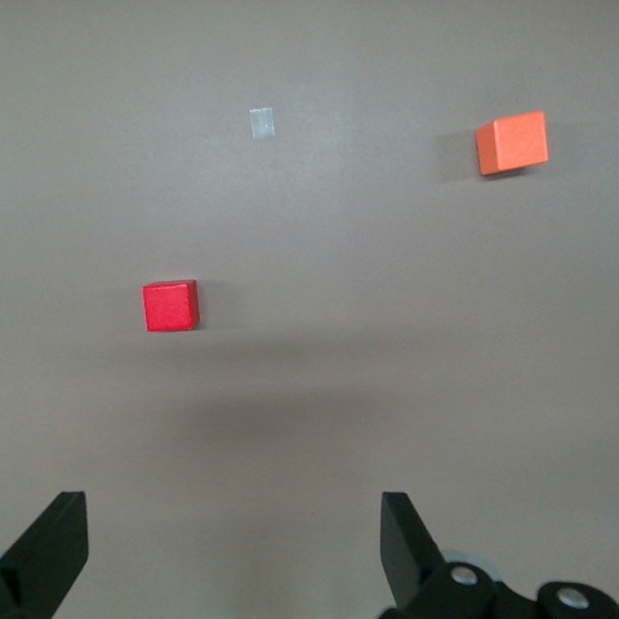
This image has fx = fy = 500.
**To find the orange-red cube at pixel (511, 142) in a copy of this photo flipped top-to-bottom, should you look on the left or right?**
right

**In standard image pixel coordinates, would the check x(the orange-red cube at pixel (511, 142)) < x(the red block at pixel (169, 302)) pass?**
no

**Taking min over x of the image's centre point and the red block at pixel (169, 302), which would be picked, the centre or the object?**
the object

